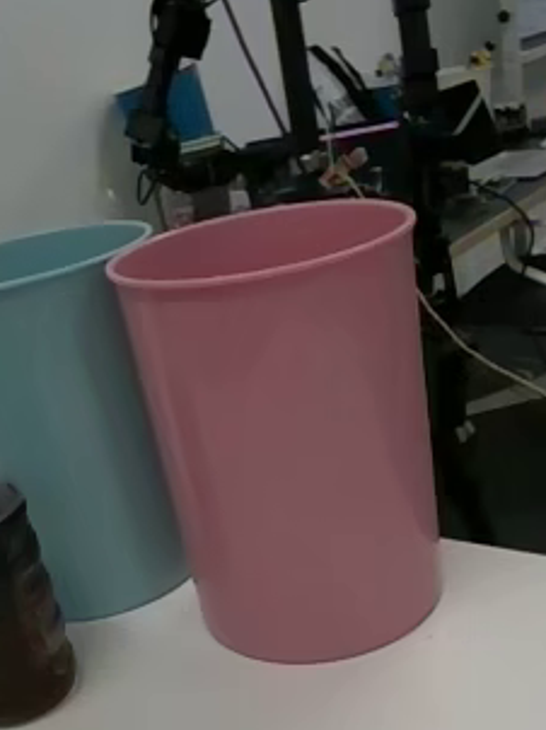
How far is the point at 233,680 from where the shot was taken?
0.508 meters

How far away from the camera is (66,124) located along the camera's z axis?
2101 millimetres

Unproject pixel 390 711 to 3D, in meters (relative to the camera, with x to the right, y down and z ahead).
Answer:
(0.059, 0.175, 0.464)

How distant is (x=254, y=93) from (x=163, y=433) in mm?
2261

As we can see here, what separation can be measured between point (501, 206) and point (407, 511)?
1707 mm

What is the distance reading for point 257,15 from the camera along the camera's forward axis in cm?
262.6

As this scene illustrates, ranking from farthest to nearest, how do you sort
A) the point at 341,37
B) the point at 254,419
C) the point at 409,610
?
the point at 341,37, the point at 409,610, the point at 254,419

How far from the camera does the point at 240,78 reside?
101.87 inches

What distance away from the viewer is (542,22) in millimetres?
3514

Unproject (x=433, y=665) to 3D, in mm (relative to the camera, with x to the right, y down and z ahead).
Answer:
(85, 160, 493)

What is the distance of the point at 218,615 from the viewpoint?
0.532m

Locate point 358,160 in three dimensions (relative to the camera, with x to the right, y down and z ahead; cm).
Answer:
(8.7, -20.5, 99.5)

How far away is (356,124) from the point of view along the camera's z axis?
257.8cm

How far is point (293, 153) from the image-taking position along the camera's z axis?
108.3 centimetres

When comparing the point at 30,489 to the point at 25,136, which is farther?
the point at 25,136

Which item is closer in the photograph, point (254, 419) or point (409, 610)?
point (254, 419)

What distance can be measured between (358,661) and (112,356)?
0.221m

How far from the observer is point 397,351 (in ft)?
1.580

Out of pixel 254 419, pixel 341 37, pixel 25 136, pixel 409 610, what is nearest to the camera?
pixel 254 419

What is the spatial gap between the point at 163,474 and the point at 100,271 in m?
0.135

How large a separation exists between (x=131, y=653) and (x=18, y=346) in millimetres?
191

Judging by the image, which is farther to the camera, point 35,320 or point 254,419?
point 35,320

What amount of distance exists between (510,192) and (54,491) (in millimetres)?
1870
